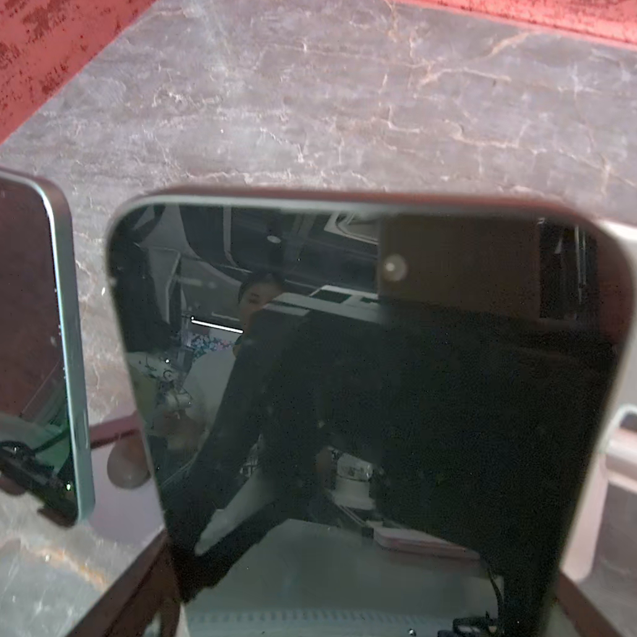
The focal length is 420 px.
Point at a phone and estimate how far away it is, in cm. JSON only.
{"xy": [9, 210], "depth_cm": 15.5}
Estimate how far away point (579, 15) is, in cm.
37.5
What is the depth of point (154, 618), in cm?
7.1
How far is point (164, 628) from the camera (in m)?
0.074
